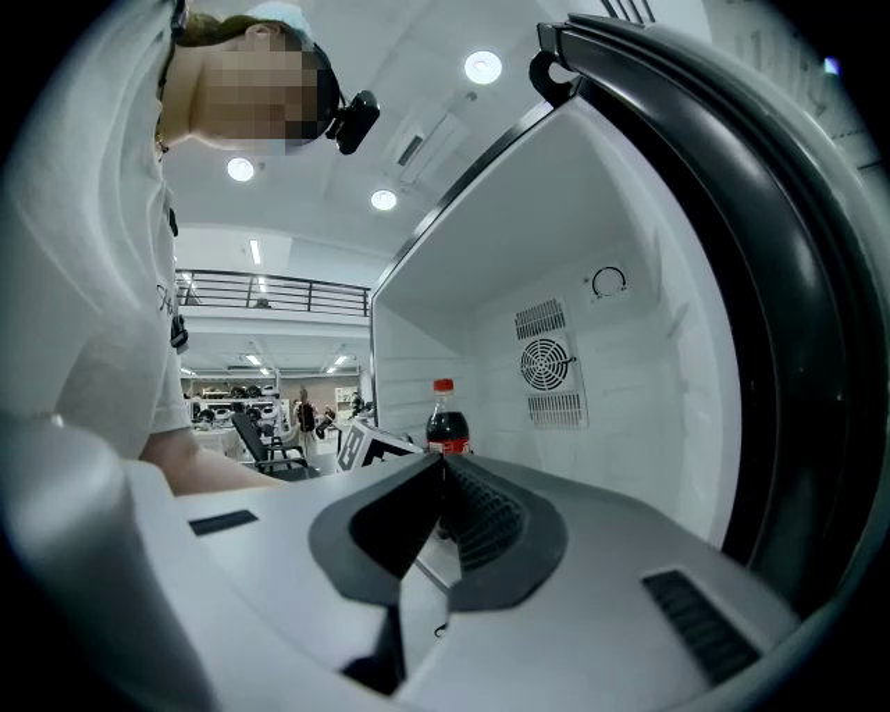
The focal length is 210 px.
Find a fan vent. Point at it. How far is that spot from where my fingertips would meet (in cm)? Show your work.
Where the fingertips would meet: pixel (432, 450), depth ≈ 10.7 cm
Fan vent: pixel (545, 366), depth ≈ 31.9 cm
Ahead = object depth − fingertip depth = 31.9 − 10.7 = 21.2 cm
Right of the fingertips ≈ 16.7 cm
Down from the fingertips ≈ -3.0 cm
Straight-line distance = √(ahead² + right² + down²) = √(21.2² + 16.7² + (-3.0)²) = 27.2 cm
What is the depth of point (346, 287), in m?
4.050
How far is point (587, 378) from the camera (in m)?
0.267
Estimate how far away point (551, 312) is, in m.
0.313
